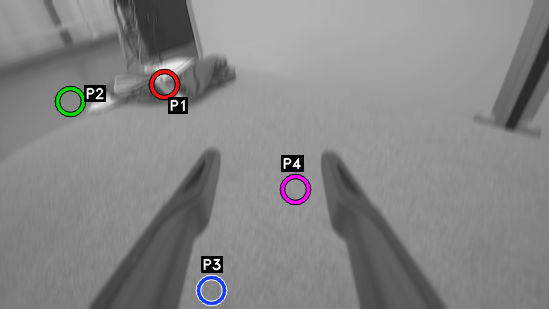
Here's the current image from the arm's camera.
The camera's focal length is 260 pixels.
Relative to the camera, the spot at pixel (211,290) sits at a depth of seventeen centimetres.
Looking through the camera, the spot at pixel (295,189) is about twenty-three centimetres away.
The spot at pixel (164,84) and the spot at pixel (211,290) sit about thirty-three centimetres from each other.
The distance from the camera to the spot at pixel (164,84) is forty centimetres.
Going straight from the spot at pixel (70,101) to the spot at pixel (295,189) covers two hundred twenty-nine centimetres.
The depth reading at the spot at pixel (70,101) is one hundred eighty-seven centimetres.
